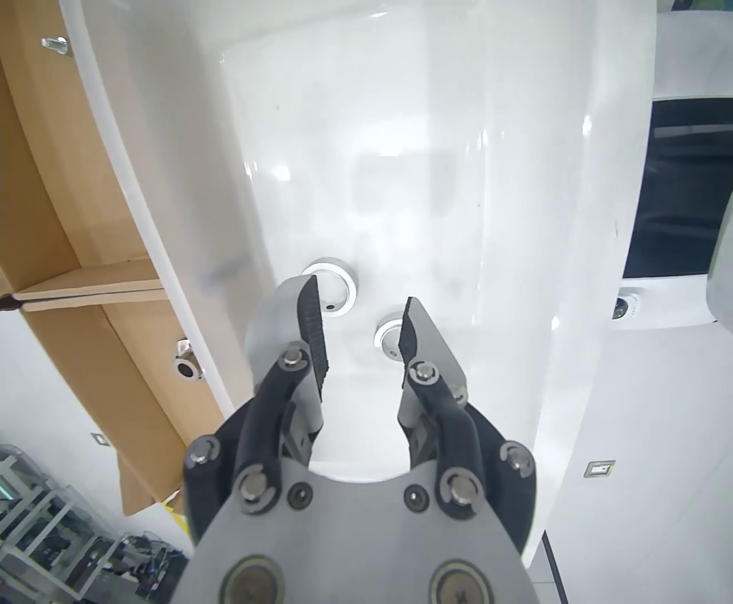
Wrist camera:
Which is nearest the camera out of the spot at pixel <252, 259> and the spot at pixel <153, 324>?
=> I'd say the spot at pixel <252, 259>.
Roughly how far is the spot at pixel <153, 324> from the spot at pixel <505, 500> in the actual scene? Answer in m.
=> Estimated: 0.343 metres.
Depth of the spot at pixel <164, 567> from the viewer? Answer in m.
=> 2.456 metres, roughly.
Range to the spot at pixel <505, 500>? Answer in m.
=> The depth is 0.062 metres.
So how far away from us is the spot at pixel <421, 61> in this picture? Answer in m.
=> 0.159 metres, roughly.
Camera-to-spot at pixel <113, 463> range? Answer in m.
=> 1.967 metres, roughly.
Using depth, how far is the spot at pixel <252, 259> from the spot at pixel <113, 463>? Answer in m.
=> 2.794 metres
